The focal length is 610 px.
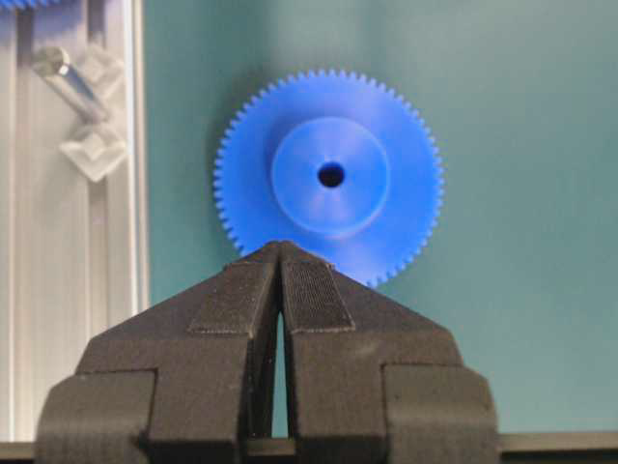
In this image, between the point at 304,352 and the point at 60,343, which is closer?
the point at 304,352

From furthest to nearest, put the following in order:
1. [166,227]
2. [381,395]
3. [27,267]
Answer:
[166,227] > [27,267] > [381,395]

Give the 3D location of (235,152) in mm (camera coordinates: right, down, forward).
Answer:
(-28, -34, 275)

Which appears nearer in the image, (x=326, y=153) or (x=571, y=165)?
(x=326, y=153)

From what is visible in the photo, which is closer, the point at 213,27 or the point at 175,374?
the point at 175,374

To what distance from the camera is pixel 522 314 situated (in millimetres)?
284

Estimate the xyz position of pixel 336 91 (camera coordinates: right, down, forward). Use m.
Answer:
(0.018, -0.062, 0.280)

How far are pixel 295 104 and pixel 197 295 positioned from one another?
0.175 meters

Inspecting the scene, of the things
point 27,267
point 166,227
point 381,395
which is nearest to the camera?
point 381,395

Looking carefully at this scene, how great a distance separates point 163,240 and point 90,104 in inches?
2.74

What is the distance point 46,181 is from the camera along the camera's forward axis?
25.8 cm

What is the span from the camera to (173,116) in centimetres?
29.1

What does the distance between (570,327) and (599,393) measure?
33mm

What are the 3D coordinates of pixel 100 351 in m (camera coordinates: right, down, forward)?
(-0.030, 0.019, 0.093)

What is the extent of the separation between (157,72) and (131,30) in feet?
0.086

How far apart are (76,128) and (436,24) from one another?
177mm

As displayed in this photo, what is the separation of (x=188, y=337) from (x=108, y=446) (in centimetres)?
2.6

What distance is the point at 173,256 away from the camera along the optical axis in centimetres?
28.1

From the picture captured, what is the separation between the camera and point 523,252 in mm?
288

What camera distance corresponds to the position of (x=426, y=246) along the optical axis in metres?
0.287

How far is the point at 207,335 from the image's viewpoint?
98 millimetres

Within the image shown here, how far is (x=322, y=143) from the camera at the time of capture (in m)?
0.267

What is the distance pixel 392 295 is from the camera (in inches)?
11.15
